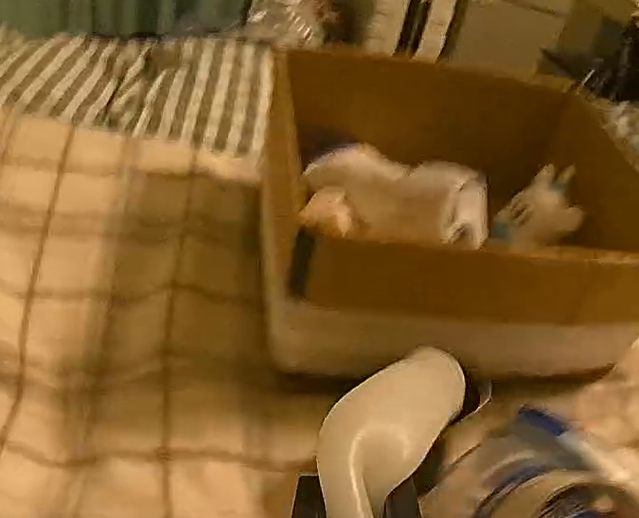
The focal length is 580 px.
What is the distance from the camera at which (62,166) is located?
0.364 m

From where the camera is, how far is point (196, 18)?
205.6 cm

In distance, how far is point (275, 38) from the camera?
1.599 metres

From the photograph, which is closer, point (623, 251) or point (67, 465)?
point (67, 465)

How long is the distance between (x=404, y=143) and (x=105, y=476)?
0.291m

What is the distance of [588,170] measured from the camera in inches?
14.38

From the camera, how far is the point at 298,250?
23.0 cm

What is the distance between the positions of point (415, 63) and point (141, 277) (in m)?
0.217

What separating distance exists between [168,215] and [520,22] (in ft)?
6.229

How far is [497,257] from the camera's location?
0.236m

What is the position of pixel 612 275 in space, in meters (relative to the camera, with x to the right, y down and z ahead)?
(0.138, 0.004, 0.252)

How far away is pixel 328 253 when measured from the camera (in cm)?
22.8

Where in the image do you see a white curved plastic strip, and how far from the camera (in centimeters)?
(373, 457), 11.0 centimeters

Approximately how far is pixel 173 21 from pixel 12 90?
6.477 ft

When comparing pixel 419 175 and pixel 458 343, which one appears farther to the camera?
pixel 419 175

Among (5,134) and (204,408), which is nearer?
(204,408)

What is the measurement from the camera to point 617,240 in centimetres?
33.0

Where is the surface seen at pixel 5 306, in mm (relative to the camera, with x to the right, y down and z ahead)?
(-174, 21, 290)
